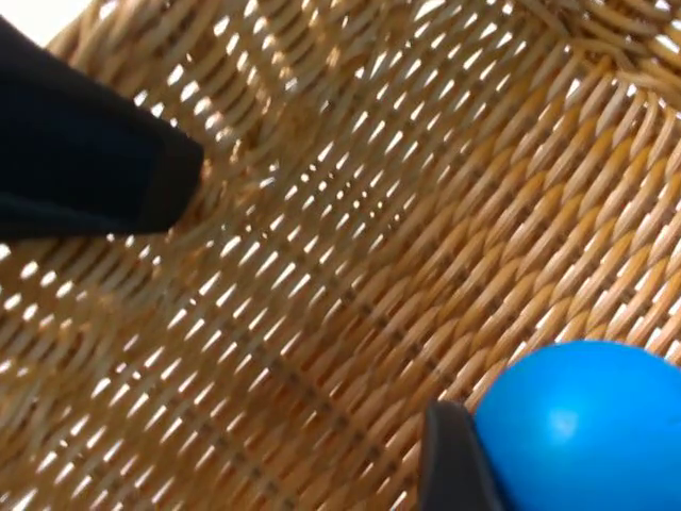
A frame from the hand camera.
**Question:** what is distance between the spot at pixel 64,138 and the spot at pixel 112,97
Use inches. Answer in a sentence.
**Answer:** The direct distance between the spot at pixel 64,138 and the spot at pixel 112,97 works out to 0.6 inches.

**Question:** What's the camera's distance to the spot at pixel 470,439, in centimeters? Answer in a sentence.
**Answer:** Relative to the camera, the spot at pixel 470,439 sits at a depth of 10.1 centimeters.

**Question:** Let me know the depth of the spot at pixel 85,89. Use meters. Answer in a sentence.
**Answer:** Looking through the camera, the spot at pixel 85,89 is about 0.131 meters away.

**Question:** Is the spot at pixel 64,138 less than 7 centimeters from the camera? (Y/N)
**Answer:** N

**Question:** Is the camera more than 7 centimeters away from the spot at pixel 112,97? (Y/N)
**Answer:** Y

